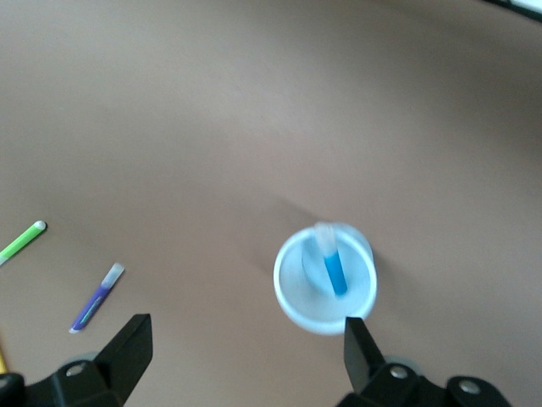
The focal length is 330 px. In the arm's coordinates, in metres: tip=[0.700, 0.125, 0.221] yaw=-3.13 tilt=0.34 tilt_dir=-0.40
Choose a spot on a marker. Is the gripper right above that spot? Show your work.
Marker: at (91, 307)
Going straight down, the gripper lands at: (321, 259)
Gap right in the image ≈ -0.334 m
Gap up in the image ≈ -0.079 m
Image right, in the arm's axes = (cos(yaw), sin(yaw)) = (cos(-3.13), sin(-3.13)) = (-1.000, -0.012)
Image up, in the arm's axes = (-sin(yaw), cos(yaw)) = (0.012, -1.000)
Move = gap right × image right + gap up × image up = -0.334 × (-1.000, -0.012) + (-0.079) × (0.012, -1.000) = (0.333, 0.083) m
Goal = tip + move = (0.700, 0.125) + (0.333, 0.083) = (1.033, 0.208) m
Length of the move = √(0.333² + 0.083²) = 0.343 m
Lined up (within 0.02 m)? 0.343 ≥ 0.02, so no
